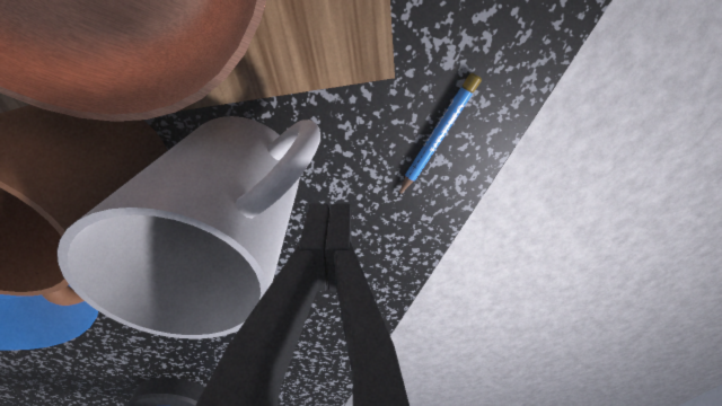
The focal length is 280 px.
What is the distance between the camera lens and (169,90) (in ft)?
0.428

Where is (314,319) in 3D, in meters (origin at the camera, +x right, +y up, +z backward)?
(-0.048, -0.121, -0.291)

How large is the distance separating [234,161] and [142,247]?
6.7 centimetres

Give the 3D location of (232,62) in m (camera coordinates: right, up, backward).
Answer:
(-0.051, 0.056, -0.112)

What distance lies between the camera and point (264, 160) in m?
0.148

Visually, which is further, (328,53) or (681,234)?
(681,234)

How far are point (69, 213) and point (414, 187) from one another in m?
0.186

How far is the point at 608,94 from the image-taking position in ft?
3.639

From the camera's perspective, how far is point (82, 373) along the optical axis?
32.5cm

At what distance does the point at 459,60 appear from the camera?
0.531 feet

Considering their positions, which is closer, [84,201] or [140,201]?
[140,201]

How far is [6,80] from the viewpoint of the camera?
11.5 cm

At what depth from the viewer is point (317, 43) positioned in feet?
0.503

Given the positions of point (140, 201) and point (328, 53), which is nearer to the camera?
point (140, 201)

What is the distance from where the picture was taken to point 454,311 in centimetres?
184.9

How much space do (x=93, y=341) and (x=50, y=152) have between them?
0.914 feet

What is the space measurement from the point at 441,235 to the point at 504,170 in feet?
3.964

